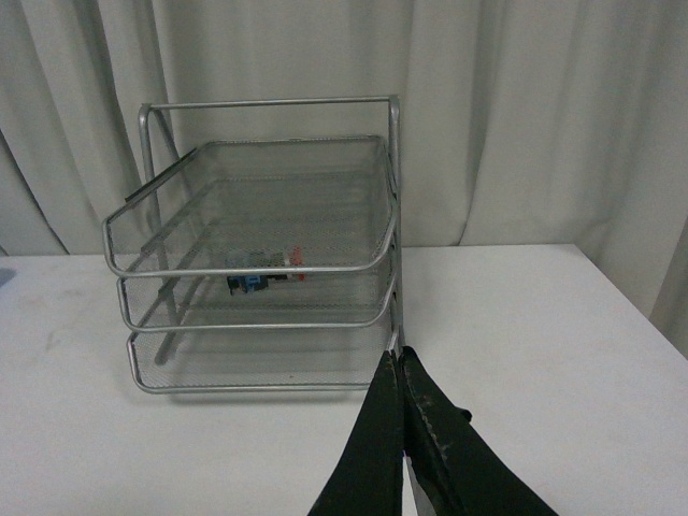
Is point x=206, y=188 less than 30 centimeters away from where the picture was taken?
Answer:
no
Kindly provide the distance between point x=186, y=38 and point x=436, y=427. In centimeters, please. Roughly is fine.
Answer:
60
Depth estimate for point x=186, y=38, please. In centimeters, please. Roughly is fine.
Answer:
54
